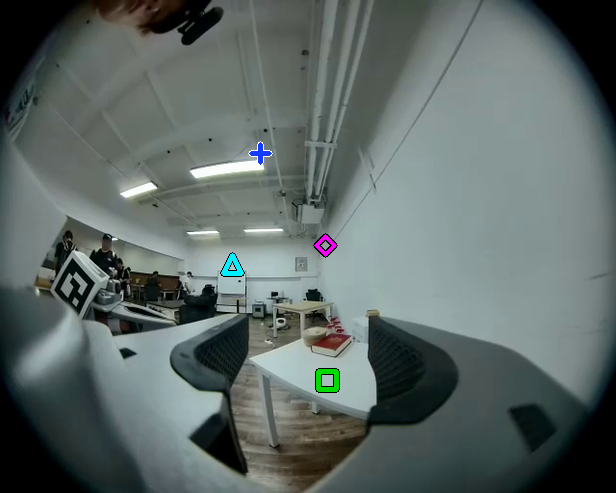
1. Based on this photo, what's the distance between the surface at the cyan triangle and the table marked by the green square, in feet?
19.7 ft
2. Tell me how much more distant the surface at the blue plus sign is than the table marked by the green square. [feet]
6.9 ft
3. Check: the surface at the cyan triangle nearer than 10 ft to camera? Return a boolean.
False
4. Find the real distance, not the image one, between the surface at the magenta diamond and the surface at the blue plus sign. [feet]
9.5 ft
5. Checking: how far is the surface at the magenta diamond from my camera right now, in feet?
14.1 ft
